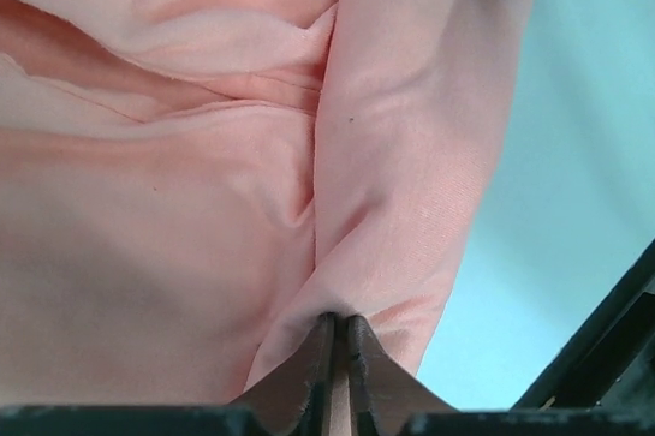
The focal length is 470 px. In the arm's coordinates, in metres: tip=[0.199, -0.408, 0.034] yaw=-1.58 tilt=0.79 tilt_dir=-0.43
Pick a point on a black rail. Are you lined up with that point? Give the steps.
Black rail: at (653, 328)
Spot straight below the gripper: (338, 327)
Gap right in the image: about 0.191 m
Gap up in the image: about -0.031 m
Image right, in the arm's axes = (cos(yaw), sin(yaw)) = (cos(-1.58), sin(-1.58)) = (-0.009, -1.000)
Image up, in the arm's axes = (-sin(yaw), cos(yaw)) = (1.000, -0.009)
Move = gap right * image right + gap up * image up = 0.191 * (-0.009, -1.000) + (-0.031) * (1.000, -0.009) = (-0.033, -0.191) m
New position = tip + move = (0.199, -0.408) + (-0.033, -0.191) = (0.166, -0.599) m
Length of the move = sqrt((-0.033)^2 + (-0.191)^2) = 0.194 m
Lined up (within 0.02 m)? 0.194 >= 0.02, so no
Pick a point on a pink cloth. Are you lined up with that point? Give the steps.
Pink cloth: at (136, 256)
Spot straight below the gripper: (338, 327)
Gap right in the image: about -0.058 m
Gap up in the image: about 0.024 m
Image right, in the arm's axes = (cos(yaw), sin(yaw)) = (cos(-1.58), sin(-1.58)) = (-0.009, -1.000)
Image up, in the arm's axes = (-sin(yaw), cos(yaw)) = (1.000, -0.009)
Move = gap right * image right + gap up * image up = -0.058 * (-0.009, -1.000) + 0.024 * (1.000, -0.009) = (0.025, 0.058) m
New position = tip + move = (0.199, -0.408) + (0.025, 0.058) = (0.224, -0.350) m
Length of the move = sqrt(0.025^2 + 0.058^2) = 0.063 m
Lined up (within 0.02 m)? 0.063 >= 0.02, so no
